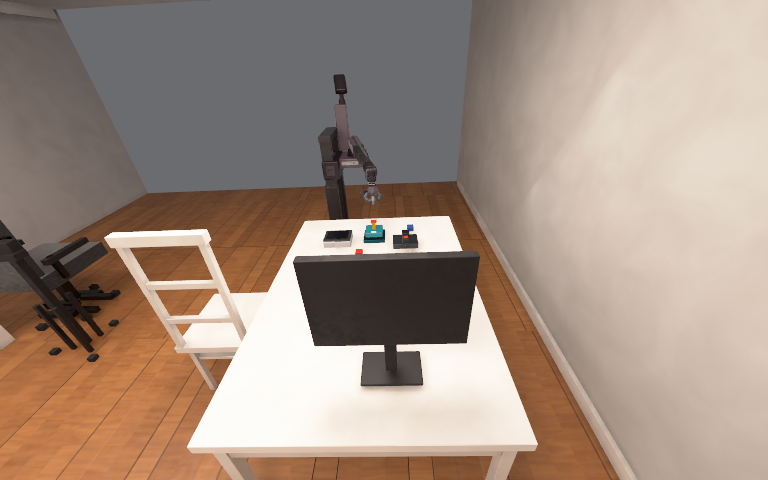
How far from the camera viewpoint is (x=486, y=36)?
339.4cm

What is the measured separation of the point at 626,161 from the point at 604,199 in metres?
0.228

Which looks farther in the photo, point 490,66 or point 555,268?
point 490,66

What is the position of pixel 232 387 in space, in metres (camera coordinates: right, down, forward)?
(-0.645, 0.628, 1.241)

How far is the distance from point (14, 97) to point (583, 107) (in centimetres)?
602.7

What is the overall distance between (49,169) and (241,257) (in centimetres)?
303.2

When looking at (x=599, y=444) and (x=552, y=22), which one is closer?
(x=599, y=444)

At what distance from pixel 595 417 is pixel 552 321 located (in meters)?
0.638

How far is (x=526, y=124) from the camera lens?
2.467m

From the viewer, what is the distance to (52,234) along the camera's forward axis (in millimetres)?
3884

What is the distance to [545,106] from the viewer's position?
2.157 m

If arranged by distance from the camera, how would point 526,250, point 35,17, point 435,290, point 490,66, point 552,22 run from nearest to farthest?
point 435,290, point 552,22, point 526,250, point 490,66, point 35,17

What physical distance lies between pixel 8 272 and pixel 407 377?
10.245ft

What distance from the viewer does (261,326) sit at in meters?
1.526

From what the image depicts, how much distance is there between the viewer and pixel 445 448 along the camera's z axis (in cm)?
103.0

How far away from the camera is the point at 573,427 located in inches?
67.57

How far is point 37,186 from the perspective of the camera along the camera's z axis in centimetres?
373.7

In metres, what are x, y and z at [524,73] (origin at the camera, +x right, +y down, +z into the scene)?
(1.193, -1.414, 2.473)

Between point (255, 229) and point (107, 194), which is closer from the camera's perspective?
point (255, 229)

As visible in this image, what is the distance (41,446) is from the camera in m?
1.762

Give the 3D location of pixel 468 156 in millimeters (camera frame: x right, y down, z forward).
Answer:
(1265, -1250, 4360)

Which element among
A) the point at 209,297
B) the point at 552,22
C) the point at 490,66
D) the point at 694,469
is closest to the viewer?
the point at 694,469

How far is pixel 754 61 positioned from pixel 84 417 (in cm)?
369.5
